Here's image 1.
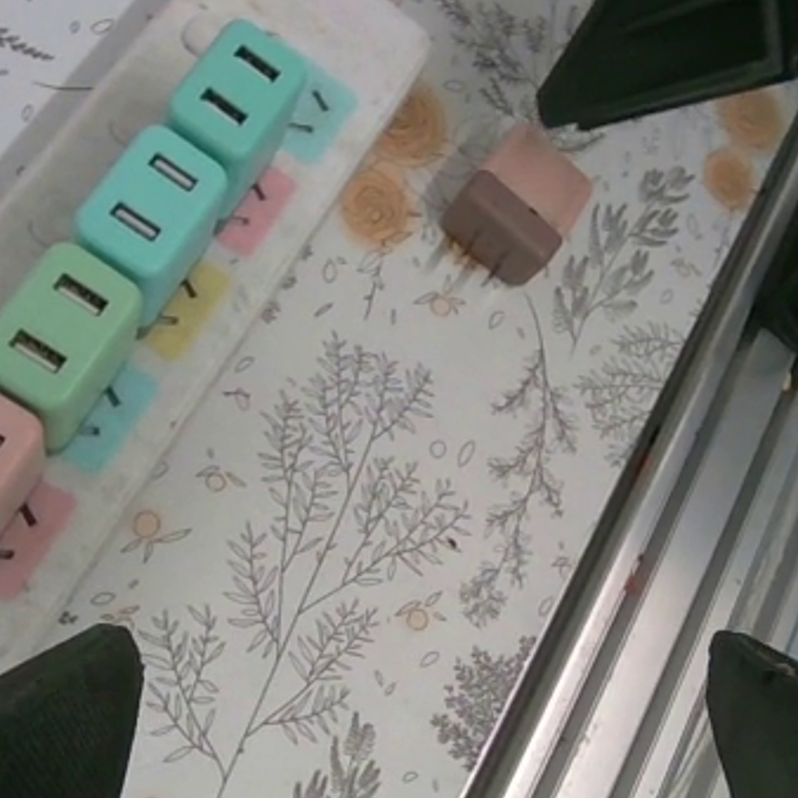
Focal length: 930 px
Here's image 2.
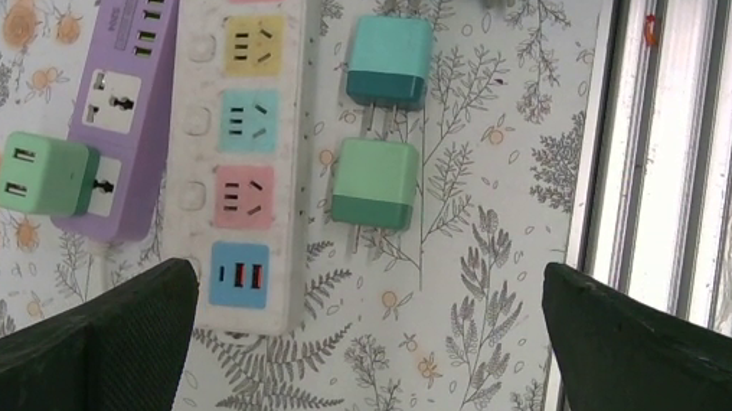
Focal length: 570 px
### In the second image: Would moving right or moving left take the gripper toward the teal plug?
left

